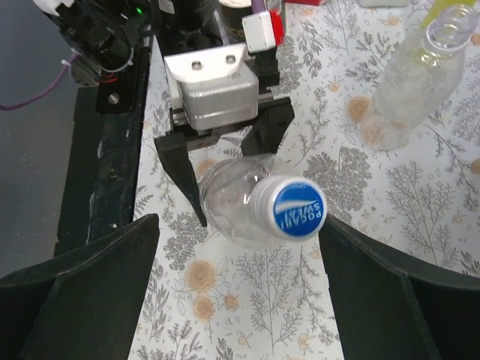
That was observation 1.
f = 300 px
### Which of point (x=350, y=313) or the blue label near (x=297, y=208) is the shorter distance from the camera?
Point (x=350, y=313).

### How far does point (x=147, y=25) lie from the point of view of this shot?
26.4 centimetres.

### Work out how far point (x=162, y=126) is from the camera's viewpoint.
46.9 centimetres.

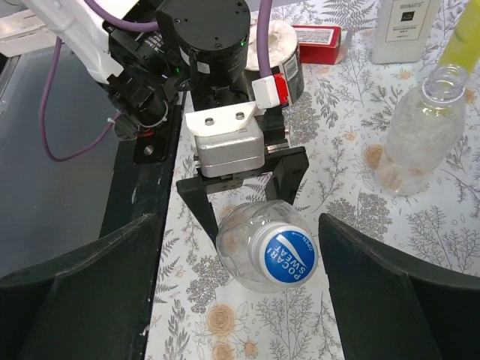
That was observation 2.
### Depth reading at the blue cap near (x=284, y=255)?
13.8 centimetres.

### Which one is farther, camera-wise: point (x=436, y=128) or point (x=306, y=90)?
Point (x=306, y=90).

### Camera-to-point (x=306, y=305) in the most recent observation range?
38.3 centimetres.

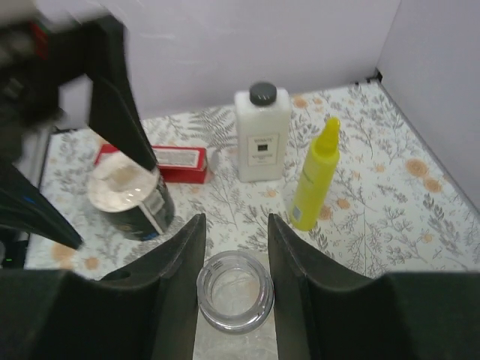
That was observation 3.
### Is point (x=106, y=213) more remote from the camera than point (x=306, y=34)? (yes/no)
No.

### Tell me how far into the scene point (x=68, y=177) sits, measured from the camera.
53.1 centimetres.

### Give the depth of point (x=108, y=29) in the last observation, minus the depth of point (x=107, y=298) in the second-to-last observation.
10.9 centimetres.

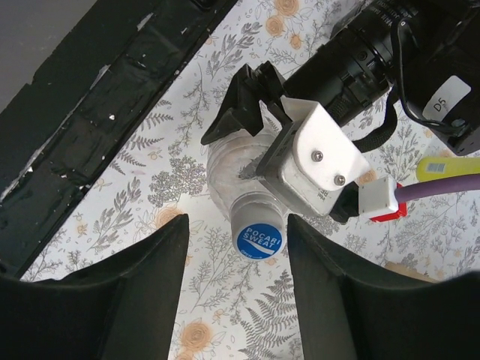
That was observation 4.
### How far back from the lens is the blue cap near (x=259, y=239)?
16.0 centimetres.

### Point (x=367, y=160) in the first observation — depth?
40.3 centimetres.

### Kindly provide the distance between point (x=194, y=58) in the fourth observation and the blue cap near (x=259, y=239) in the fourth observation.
31.4 centimetres.

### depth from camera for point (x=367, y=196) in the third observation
49.3 centimetres.

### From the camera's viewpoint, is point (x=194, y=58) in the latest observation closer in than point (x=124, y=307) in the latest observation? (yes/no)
No.

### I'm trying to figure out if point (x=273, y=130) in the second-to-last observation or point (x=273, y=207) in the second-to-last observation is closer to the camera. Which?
Point (x=273, y=130) in the second-to-last observation.

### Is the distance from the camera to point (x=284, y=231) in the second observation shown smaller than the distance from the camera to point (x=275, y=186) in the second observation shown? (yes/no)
Yes.

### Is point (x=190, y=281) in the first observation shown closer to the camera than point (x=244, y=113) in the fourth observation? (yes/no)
No.

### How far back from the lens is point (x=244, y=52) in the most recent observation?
41.5 centimetres.

